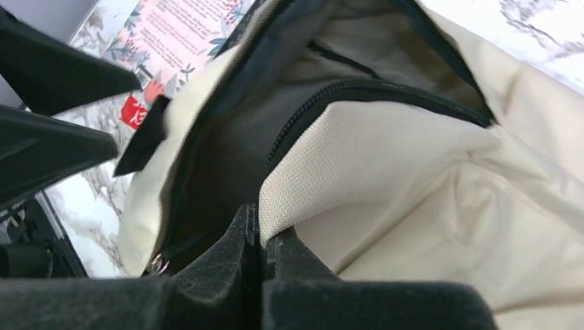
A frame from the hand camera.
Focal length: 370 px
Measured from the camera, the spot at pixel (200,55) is 38.4 cm away.
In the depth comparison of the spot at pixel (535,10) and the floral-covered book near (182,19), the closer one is the spot at pixel (535,10).
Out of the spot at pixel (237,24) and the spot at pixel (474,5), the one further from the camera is the spot at pixel (237,24).
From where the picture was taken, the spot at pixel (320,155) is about 12.0 cm away.
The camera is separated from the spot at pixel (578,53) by 28.8 cm.
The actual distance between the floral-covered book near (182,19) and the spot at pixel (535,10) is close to 33.3 cm.
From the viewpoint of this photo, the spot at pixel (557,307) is 25.4 cm away.
